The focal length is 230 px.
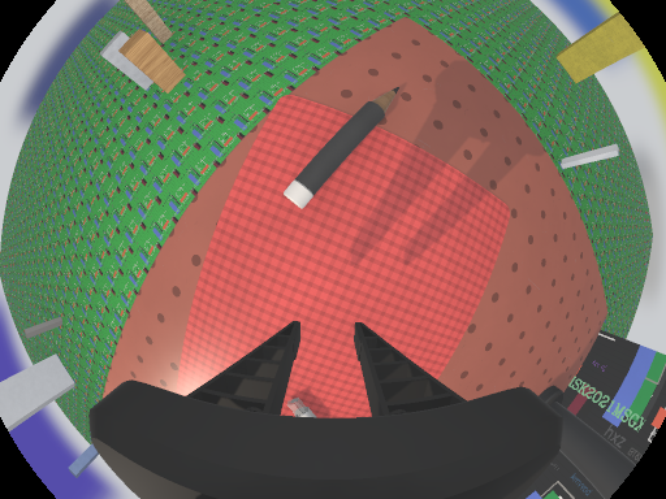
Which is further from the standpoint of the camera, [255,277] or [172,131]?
[172,131]

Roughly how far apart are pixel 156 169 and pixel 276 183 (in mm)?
1270

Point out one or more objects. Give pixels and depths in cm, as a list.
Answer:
- marker [337, 150]: 15.3 cm
- plug [299, 408]: 17.4 cm

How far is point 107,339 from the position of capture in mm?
1003

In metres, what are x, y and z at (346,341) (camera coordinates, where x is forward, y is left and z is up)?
(0.180, -0.011, -0.075)

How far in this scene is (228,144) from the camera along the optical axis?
38.10 inches

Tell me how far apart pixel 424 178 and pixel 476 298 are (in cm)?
11.8

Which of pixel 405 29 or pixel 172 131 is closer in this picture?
pixel 405 29

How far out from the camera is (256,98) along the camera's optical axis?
956 mm

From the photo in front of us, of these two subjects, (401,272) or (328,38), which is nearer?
(401,272)

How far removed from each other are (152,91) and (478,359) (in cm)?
187.1

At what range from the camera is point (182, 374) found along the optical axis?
0.178 meters

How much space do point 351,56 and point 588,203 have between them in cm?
233.6

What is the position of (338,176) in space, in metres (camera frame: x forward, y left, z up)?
(0.172, -0.004, 0.056)

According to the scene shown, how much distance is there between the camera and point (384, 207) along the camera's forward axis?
17.4 cm

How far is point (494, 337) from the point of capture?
187mm

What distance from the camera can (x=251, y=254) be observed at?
0.173m

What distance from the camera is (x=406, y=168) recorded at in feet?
0.568
